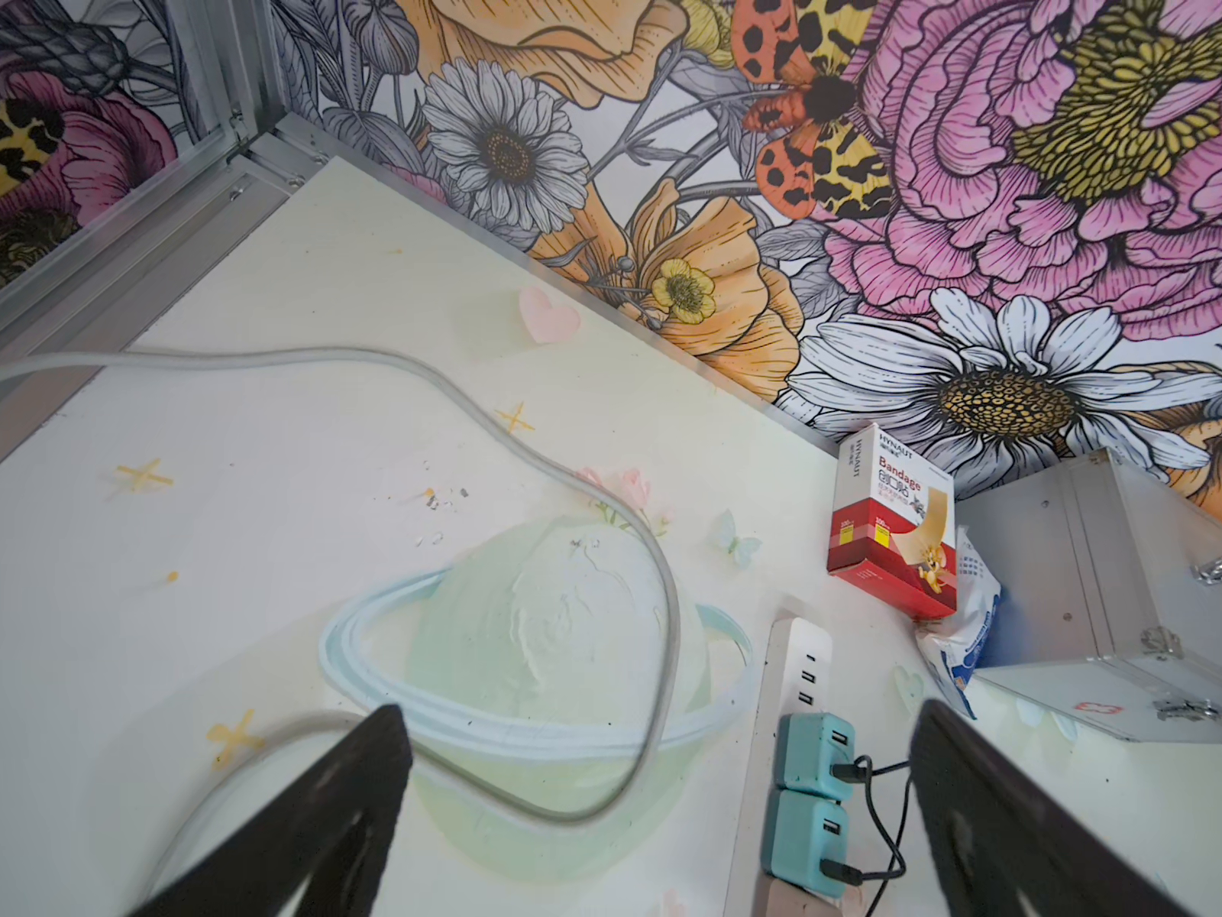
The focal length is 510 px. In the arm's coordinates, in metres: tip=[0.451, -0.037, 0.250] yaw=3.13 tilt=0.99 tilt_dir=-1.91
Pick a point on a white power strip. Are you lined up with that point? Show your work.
White power strip: pixel (802, 659)
Spot straight below the gripper: (481, 715)
Offset right in the picture ≈ 0.223 m
Offset up in the picture ≈ 0.034 m
Picture right, in the arm's axes = (cos(yaw), sin(yaw)) = (cos(3.13), sin(3.13)) = (-1.000, 0.012)
Picture up, in the arm's axes = (-sin(yaw), cos(yaw)) = (-0.012, -1.000)
Move = offset right * picture right + offset up * picture up = 0.223 * (-1.000, 0.012) + 0.034 * (-0.012, -1.000) = (-0.223, -0.031) m
Goal = tip + move = (0.451, -0.037) + (-0.223, -0.031) = (0.228, -0.068) m
Length of the move = sqrt((-0.223)^2 + (-0.031)^2) = 0.225 m
Lined up (within 0.02 m)? 0.225 >= 0.02, so no
